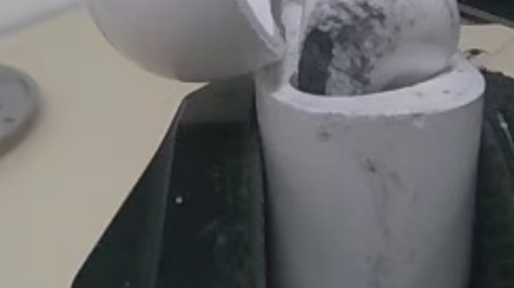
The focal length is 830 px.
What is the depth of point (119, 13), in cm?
7.5
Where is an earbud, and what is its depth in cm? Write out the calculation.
Position in the image: (381, 18)
Edge pixels: (303, 15), (457, 15)
Apparent size = 457 - 303 = 154 px
Real size ≈ 1.4 cm
Distance from the camera = focal length × real size / apparent size = 830 × 1.4 / 154 = 7.5 cm
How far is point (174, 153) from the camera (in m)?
0.074
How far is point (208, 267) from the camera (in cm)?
6.3
